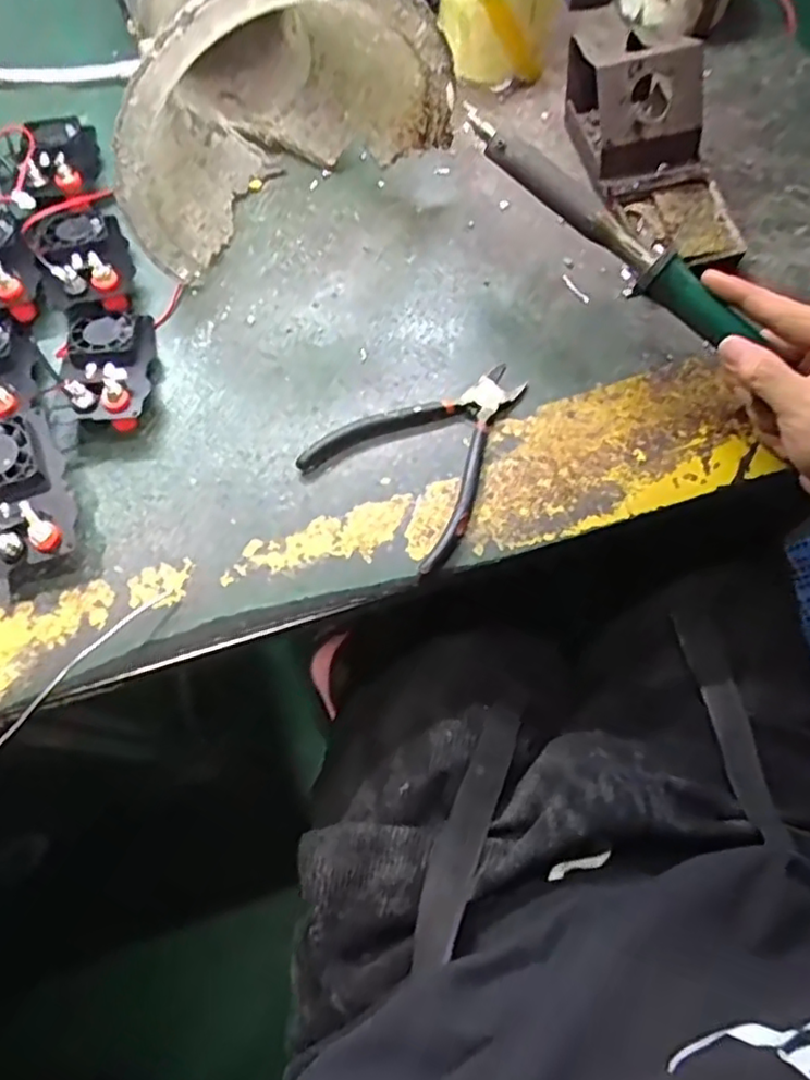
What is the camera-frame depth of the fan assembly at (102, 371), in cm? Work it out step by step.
Edges: (122, 314), (121, 433)
Actual size across the view ≈ 7.6 cm
Size in the image = √((122 - 121)² + (433 - 314)²) = 119 px
Focal length ≈ 730 px
Distance = focal length × actual size / size in the image = 730 × 7.6 / 119 = 46.6 cm
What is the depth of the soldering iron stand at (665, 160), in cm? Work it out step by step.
Edges: (633, 33), (681, 257)
Actual size across the view ≈ 15.3 cm
Size in the image = √((681 - 633)² + (257 - 33)²) = 229 px
Distance = focal length × actual size / size in the image = 730 × 15.3 / 229 = 48.8 cm
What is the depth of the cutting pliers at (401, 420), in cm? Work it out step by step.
Edges: (296, 466), (527, 385)
Actual size across the view ≈ 15.2 cm
Size in the image = √((527 - 296)² + (466 - 385)²) = 245 px
Distance = focal length × actual size / size in the image = 730 × 15.2 / 245 = 45.3 cm
